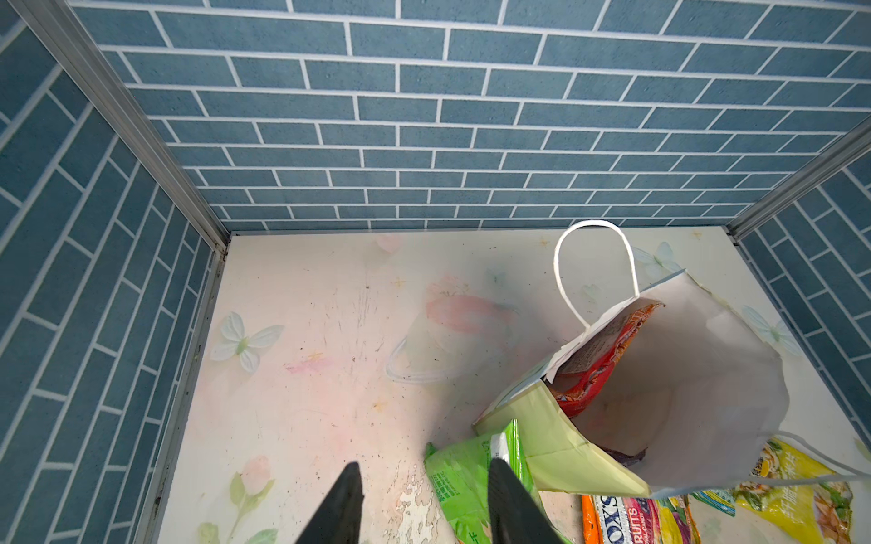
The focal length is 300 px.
Operator: To put the red snack packet at (599,372) at the image centre by sliding the object itself, should it move left or right?
Robot: Left
Operator: Which way, right or left, should a helper shove the red snack packet at (599,372), as seen by the camera, so the gap between it and the gripper shrinks?
Robot: Left
